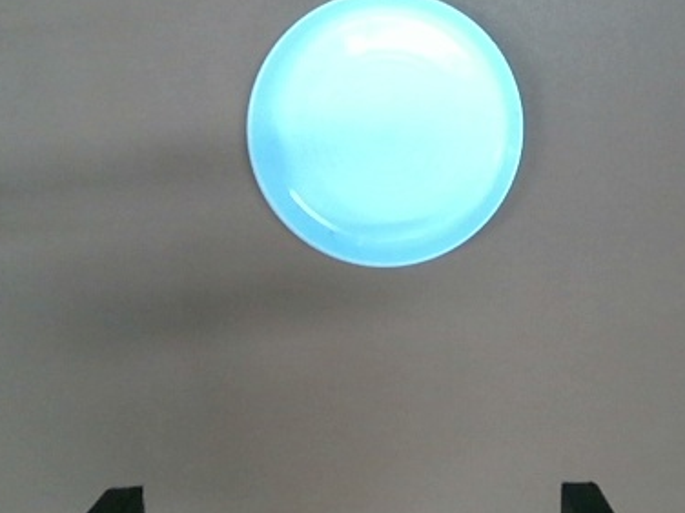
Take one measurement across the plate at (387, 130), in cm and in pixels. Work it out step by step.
Physical size: about 18.8 cm
Edge pixels: (246, 128), (523, 128)
Apparent size = 523 - 246 = 277 px
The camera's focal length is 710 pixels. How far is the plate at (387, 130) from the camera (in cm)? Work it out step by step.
Distance = focal length * physical size / apparent size = 710 * 18.8 / 277 = 48.2 cm
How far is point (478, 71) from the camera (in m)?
0.48
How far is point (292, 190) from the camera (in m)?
0.49
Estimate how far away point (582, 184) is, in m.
0.51
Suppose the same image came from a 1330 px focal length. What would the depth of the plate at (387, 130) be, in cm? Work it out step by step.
Distance = focal length * physical size / apparent size = 1330 * 18.8 / 277 = 90.3 cm
